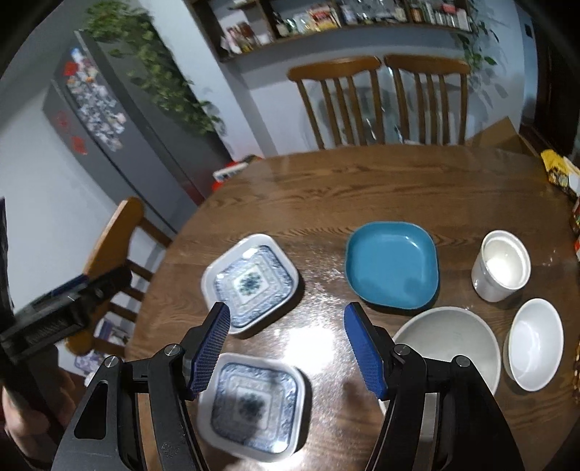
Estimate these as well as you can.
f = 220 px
Find a blue square plate. Give the pixel, then the depth in cm. If something is missing from the image, reply 'absent'.
(392,265), 29.0 centimeters
depth from camera for the large grey bowl
(Unit: cm) Number only. If something is missing from the image, reply 'absent'.
19.2
